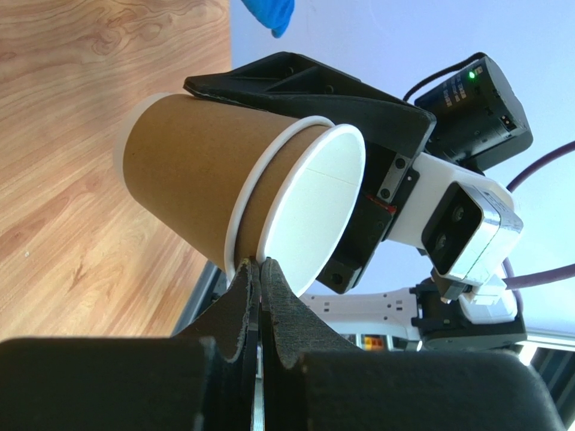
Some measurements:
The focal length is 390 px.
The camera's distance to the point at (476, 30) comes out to 68.2 centimetres.
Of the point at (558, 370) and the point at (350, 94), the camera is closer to the point at (350, 94).
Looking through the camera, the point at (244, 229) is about 14.5 centimetres away.
